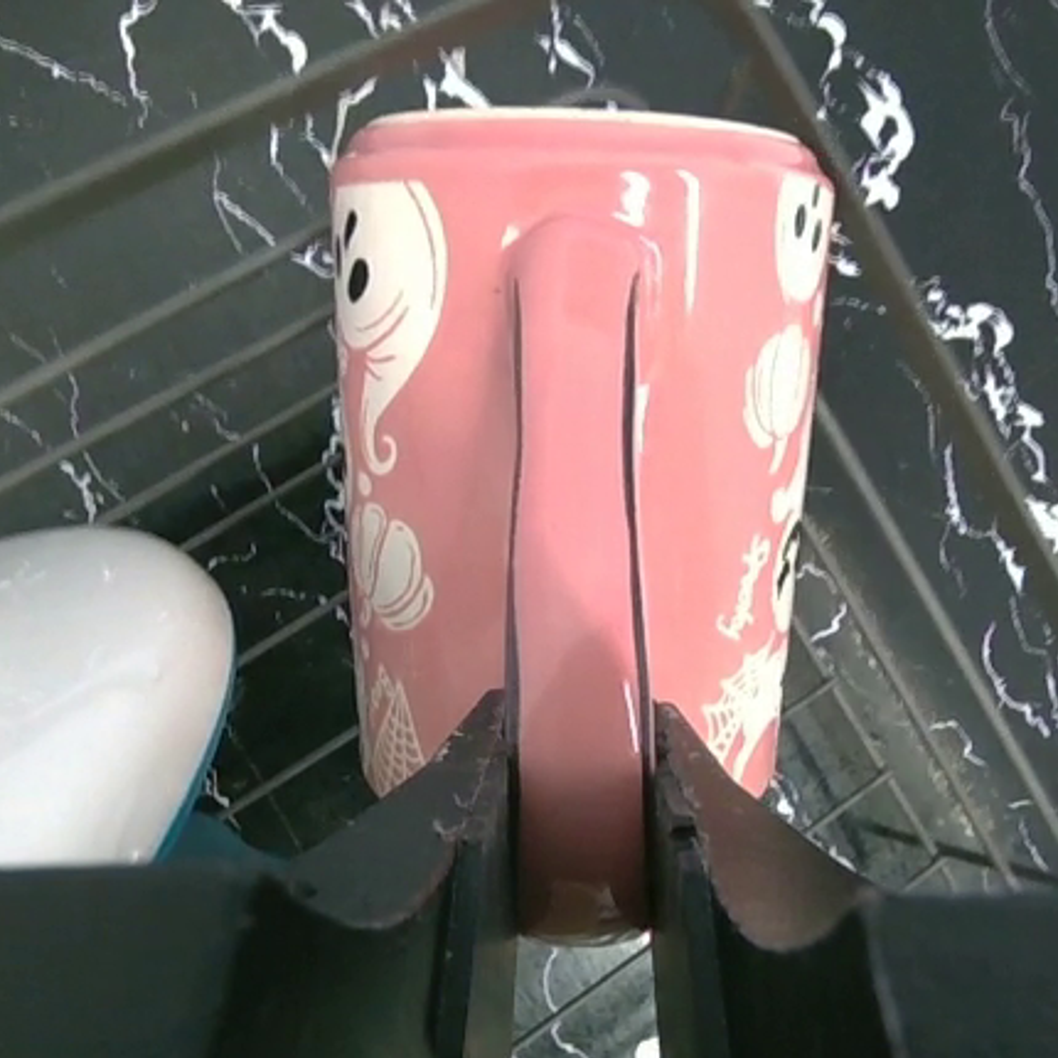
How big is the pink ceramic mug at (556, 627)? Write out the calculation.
Real size ≈ 10.9 cm
Endpoints: (538, 934), (587, 111)
Apparent size = √((587 - 538)² + (934 - 111)²) = 824 px
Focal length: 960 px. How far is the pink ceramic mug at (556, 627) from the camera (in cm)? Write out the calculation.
Depth = focal length × real size / apparent size = 960 × 10.9 / 824 = 12.7 cm
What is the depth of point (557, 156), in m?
0.129
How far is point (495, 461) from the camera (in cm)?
13.9
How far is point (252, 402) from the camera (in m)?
0.260
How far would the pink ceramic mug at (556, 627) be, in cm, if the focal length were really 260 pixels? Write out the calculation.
Depth = focal length × real size / apparent size = 260 × 10.9 / 824 = 3.4 cm
